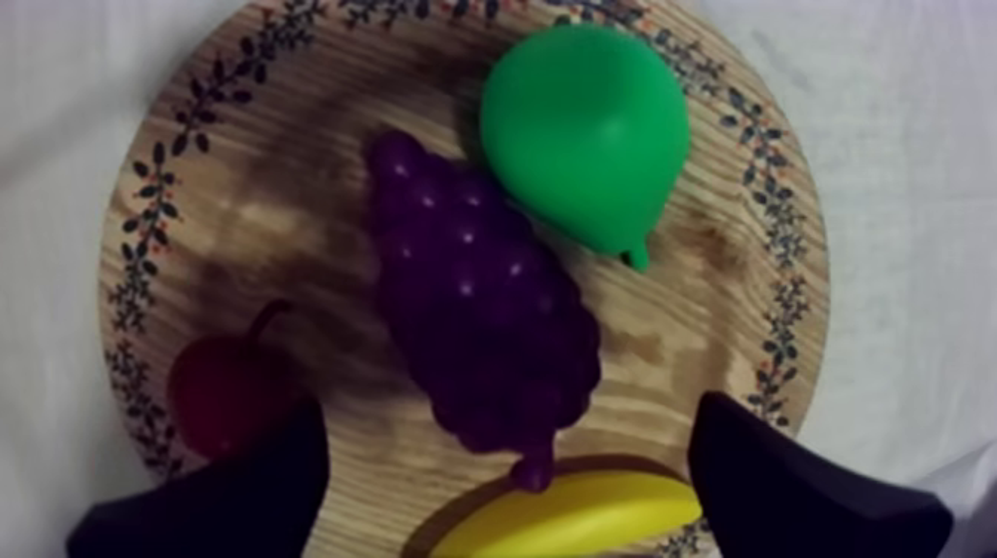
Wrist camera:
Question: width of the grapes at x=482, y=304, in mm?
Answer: About 61 millimetres.

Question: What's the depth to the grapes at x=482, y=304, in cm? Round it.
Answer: Its depth is about 18 centimetres.

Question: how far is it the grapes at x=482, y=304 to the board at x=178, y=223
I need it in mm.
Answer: Close to 131 millimetres.

